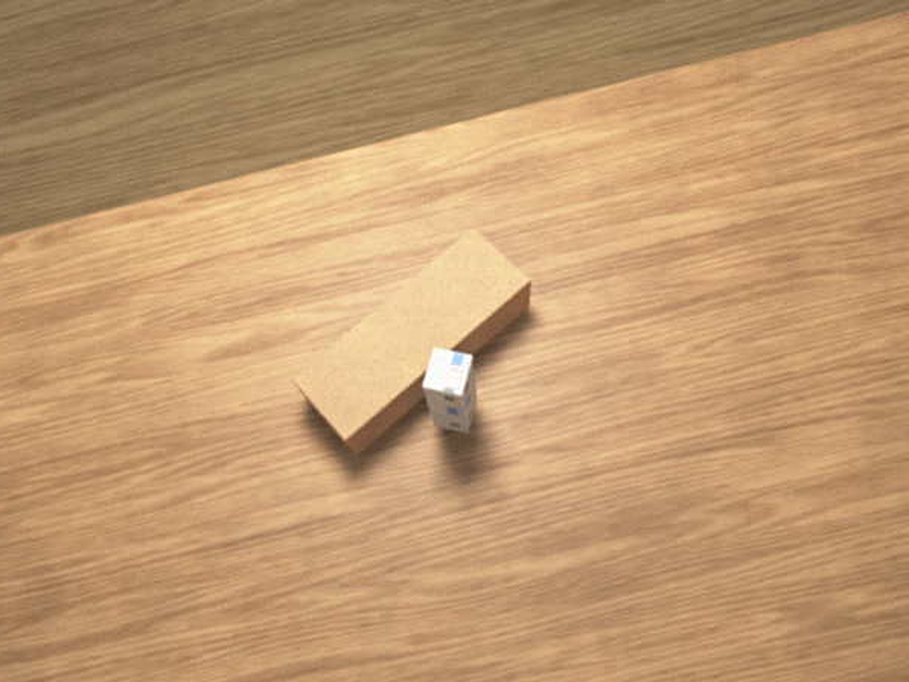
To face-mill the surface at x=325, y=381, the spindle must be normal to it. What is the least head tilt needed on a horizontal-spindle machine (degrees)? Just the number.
90
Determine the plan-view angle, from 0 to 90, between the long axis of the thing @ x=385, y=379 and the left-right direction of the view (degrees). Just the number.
42
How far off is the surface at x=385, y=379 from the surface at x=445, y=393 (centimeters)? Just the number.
6.8
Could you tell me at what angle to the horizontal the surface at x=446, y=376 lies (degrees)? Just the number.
0
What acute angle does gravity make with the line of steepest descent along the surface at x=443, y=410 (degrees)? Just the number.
0
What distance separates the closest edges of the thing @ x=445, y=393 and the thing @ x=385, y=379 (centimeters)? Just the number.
0.7
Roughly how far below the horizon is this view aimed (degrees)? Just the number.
67
